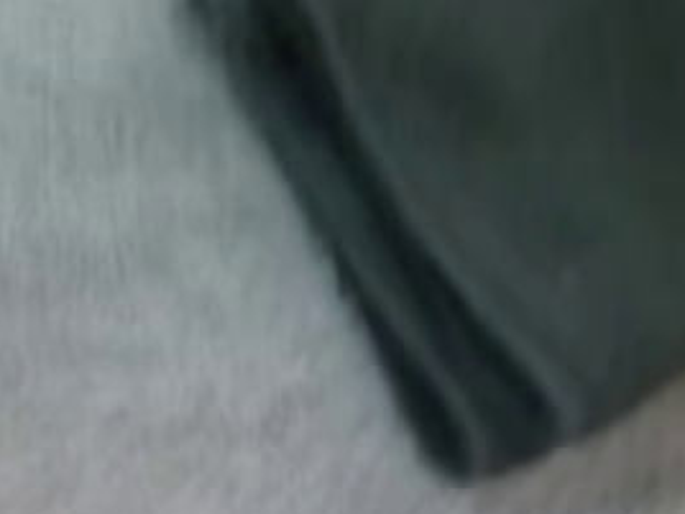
depth of the folded towel @ [525, 134] = 0.38 m.
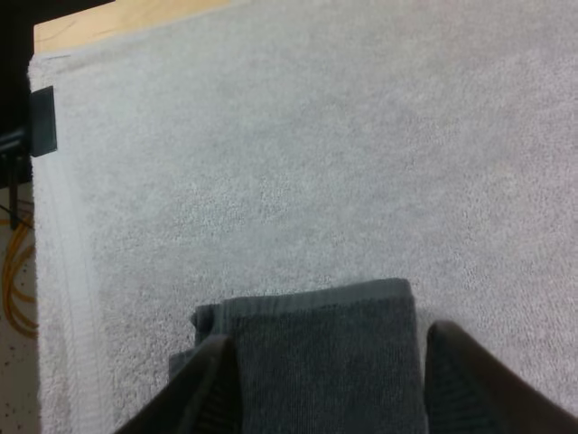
depth of pixel [564, 326] = 0.36 m.
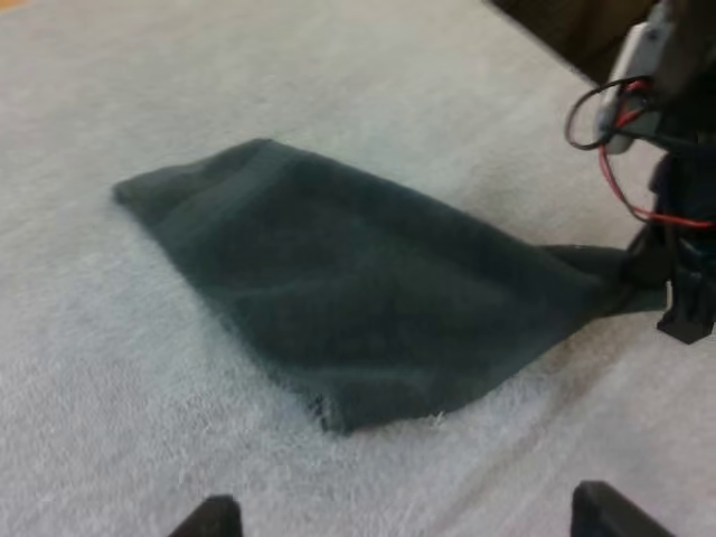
depth of the towel @ [358, 314] = 0.41 m.
